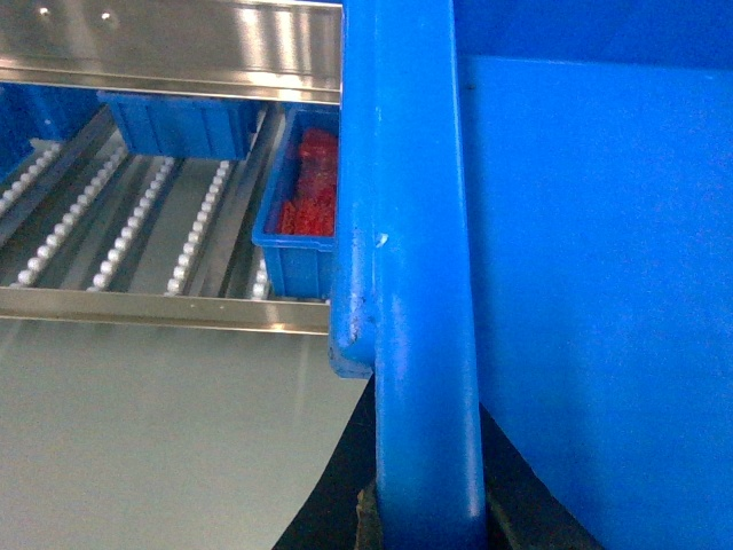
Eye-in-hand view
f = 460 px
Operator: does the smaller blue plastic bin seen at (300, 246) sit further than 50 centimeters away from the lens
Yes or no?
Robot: yes
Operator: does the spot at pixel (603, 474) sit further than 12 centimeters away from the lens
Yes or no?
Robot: yes
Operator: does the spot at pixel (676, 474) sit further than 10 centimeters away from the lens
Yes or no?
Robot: yes
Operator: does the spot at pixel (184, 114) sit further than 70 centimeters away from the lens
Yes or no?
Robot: yes
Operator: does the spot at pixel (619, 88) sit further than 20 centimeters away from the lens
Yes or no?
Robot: yes
